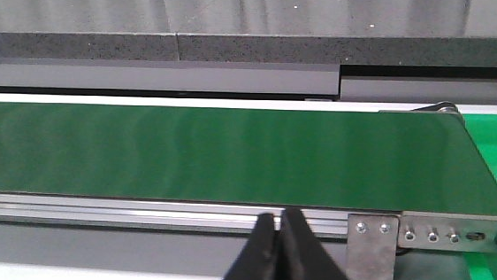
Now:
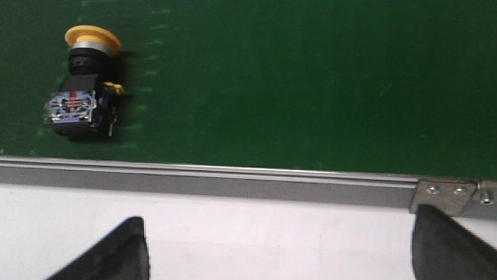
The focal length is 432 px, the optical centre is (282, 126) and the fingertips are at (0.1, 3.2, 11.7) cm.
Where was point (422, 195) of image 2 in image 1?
[352, 235]
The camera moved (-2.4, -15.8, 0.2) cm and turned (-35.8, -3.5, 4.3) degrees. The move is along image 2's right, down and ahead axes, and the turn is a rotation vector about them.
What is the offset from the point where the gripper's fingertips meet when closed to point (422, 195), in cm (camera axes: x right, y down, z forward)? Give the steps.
In image 1: (352, 235)
Lens distortion: small
With the camera's turn undone = (352, 235) rotated by (35.8, 3.5, -4.3) degrees = (382, -53)
Shift in y = -53 − 195 = -248 px
Pixels from centre = -53 − 126 = -179 px
Depth = (focal length × move down − pixels from centre × move ahead) ÷ shift = (432 × (-15.8) − (-179) × 0.2) ÷ (-248) = (-6825.6 − (-35.8)) ÷ (-248) = -6789.8 ÷ (-248) = 27.4 cm
Right of the camera = (x − centre x) × depth ÷ focal length = (422 − 282) × 27.4 ÷ 432 = 8.9 cm
Down from the camera = (y − centre y) × depth ÷ focal length = (195 − 126) × 27.4 ÷ 432 = 4.4 cm
From the fingertips = (right, down, depth) − fingertips = (8.9, 4.4, 27.4) − (0.1, 3.2, 11.7) = (8.8, 1.2, 15.7) cm
Between the fingers? no
